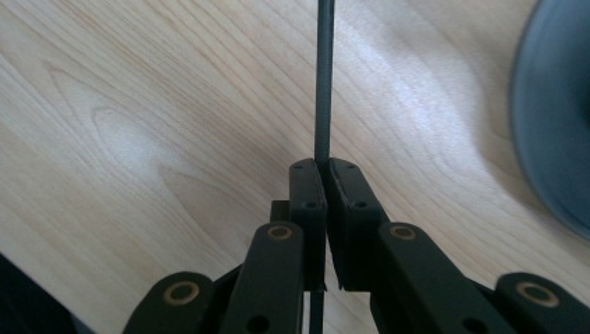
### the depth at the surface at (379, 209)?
7.5 centimetres

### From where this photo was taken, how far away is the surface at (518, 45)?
13.0 centimetres

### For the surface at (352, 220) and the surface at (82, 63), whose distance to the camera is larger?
the surface at (82, 63)

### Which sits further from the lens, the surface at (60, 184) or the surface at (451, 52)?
the surface at (60, 184)

